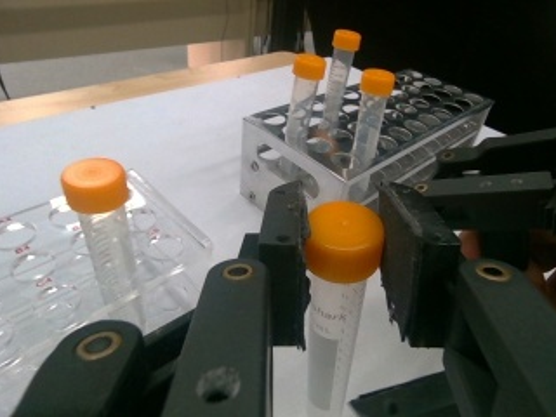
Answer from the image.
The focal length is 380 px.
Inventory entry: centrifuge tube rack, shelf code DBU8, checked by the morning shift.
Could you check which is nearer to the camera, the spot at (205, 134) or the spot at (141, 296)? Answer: The spot at (141, 296).
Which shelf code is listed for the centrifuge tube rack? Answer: The shelf code listed is DBU8.
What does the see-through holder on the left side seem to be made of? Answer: Clear plastic
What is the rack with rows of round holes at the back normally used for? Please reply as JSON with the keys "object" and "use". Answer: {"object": "rack with round holes", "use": "holding tubes upright"}
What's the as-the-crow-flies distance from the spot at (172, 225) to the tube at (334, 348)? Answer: 11.1cm.
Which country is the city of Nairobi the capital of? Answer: Kenya
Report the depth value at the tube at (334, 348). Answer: 11.6cm.
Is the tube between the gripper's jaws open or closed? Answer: It is closed with a screw-on style cap.
